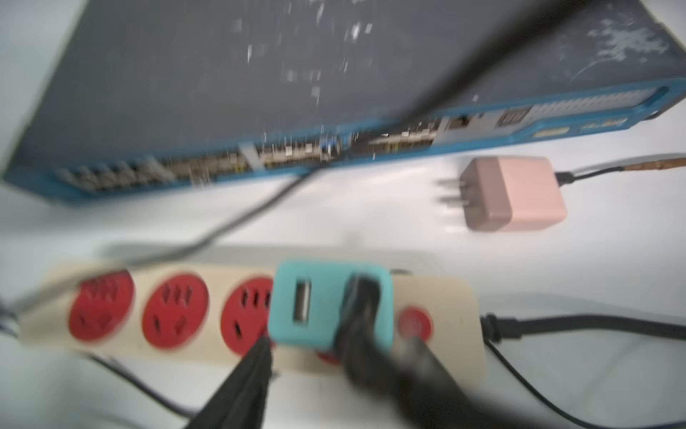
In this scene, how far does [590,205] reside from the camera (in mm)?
161

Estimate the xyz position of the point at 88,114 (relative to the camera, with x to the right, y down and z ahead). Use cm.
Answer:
(-17.8, -6.4, 17.2)

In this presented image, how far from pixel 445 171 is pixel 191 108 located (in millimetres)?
186

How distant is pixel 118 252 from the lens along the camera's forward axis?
179mm

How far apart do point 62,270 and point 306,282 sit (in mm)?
170

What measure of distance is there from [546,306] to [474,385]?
74 mm

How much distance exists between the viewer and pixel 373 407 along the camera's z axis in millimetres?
132

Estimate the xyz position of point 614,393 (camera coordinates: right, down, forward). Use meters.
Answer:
(0.144, 0.089, 0.125)

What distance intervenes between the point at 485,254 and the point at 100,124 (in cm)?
27.4

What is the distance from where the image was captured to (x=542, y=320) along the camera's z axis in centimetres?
13.9

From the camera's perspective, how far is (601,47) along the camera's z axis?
0.503 ft

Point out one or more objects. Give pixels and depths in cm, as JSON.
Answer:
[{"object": "teal USB adapter", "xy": [331, 301], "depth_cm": 8.0}, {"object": "red button", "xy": [413, 324], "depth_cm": 11.7}, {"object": "pink adapter", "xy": [515, 193], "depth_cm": 14.1}]

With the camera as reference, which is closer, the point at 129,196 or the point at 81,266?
the point at 81,266

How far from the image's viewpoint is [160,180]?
184mm

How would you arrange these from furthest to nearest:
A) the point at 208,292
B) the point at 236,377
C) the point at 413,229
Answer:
the point at 413,229
the point at 208,292
the point at 236,377

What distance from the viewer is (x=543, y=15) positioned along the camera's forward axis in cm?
16.7

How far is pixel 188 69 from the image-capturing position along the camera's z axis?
180mm

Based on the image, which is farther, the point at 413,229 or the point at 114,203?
the point at 114,203
